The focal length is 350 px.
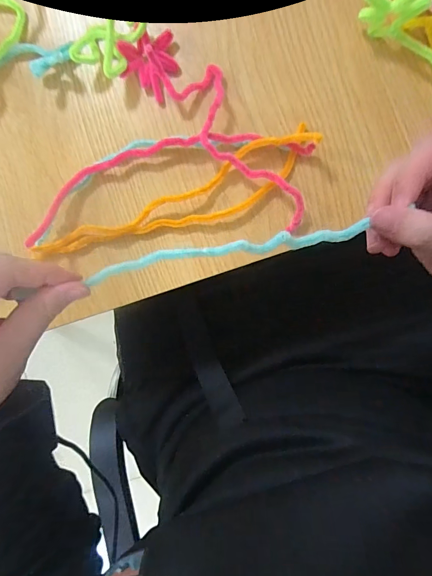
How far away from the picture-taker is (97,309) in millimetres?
332

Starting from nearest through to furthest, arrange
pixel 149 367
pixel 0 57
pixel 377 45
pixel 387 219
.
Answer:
pixel 387 219, pixel 377 45, pixel 0 57, pixel 149 367

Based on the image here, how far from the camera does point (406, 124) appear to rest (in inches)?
11.30

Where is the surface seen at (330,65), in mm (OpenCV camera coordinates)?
(95, -186, 294)

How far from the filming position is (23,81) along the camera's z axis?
326mm

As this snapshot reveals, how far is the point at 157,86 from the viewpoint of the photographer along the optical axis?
12.03 inches

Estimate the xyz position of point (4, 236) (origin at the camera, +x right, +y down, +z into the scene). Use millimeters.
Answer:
(-202, -50, 337)

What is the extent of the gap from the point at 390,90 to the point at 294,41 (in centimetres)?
9.0

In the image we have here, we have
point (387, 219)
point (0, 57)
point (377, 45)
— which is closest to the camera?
point (387, 219)

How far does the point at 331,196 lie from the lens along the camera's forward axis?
0.299 metres

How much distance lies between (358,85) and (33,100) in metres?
0.289

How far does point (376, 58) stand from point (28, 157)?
0.319 m

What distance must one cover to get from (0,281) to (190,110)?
21.6 cm

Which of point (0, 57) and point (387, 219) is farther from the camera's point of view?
point (0, 57)

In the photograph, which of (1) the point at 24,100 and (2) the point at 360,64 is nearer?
(2) the point at 360,64

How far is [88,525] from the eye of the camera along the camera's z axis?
1.162ft

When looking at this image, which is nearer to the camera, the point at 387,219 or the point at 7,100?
the point at 387,219

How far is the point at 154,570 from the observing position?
212 mm

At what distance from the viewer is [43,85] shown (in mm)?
324

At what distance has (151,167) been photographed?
12.47 inches

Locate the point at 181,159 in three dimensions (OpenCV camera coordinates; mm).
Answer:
(-31, -114, 313)

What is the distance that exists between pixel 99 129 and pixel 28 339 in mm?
208

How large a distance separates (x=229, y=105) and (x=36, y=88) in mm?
180
